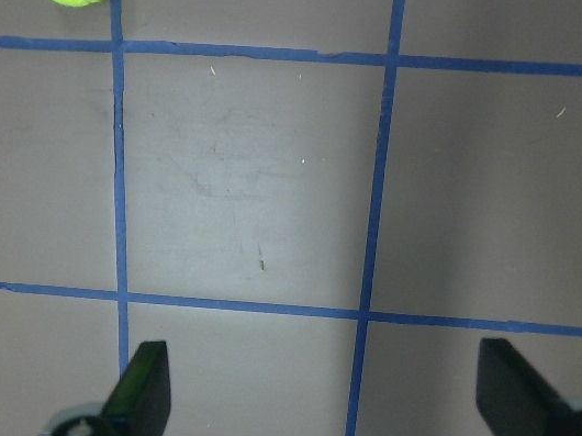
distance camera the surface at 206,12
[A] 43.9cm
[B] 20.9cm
A
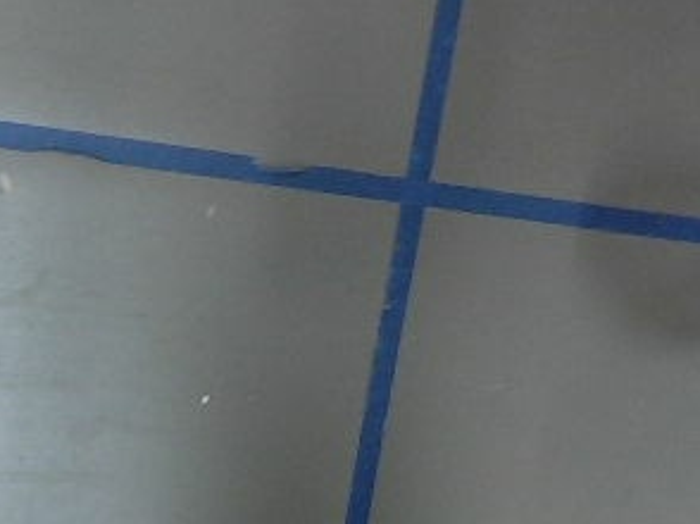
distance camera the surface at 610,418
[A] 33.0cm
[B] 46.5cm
B
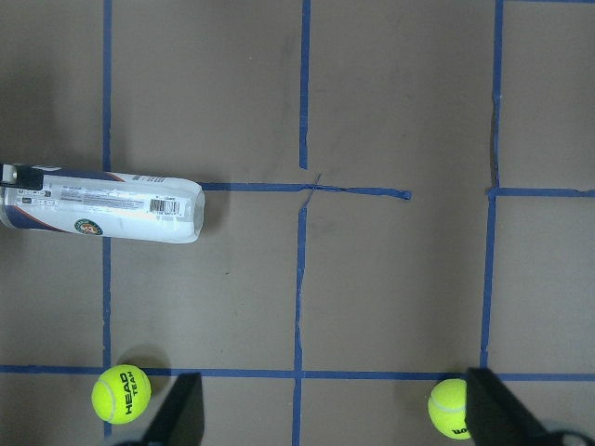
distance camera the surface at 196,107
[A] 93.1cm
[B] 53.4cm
B
